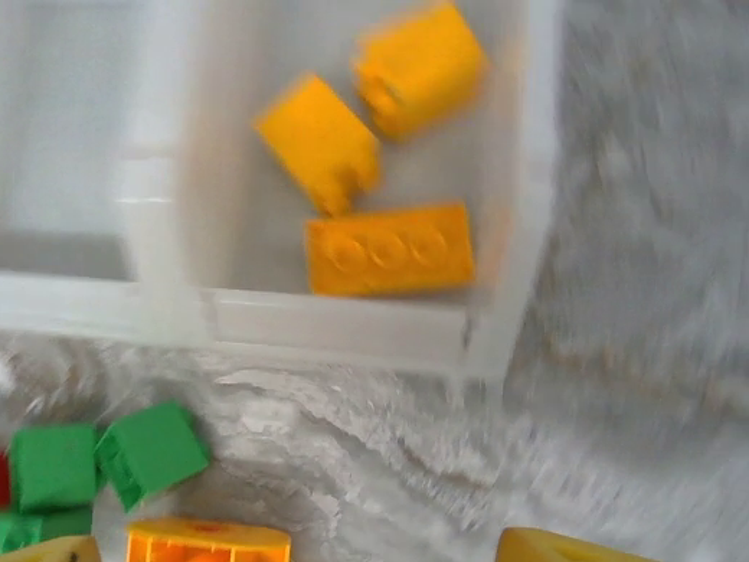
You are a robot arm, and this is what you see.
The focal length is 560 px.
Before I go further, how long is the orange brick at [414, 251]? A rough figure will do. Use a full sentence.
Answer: The longest measurement of the orange brick at [414, 251] is around 0.06 meters.
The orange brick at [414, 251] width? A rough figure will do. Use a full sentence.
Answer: The orange brick at [414, 251] is approximately 0.03 meters in width.
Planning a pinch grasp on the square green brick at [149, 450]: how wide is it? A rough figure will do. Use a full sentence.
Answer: Width-wise, the square green brick at [149, 450] comes in at 0.04 meters.
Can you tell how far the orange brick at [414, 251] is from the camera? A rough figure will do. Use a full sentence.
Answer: The orange brick at [414, 251] appears at a camera distance of 0.22 meters.
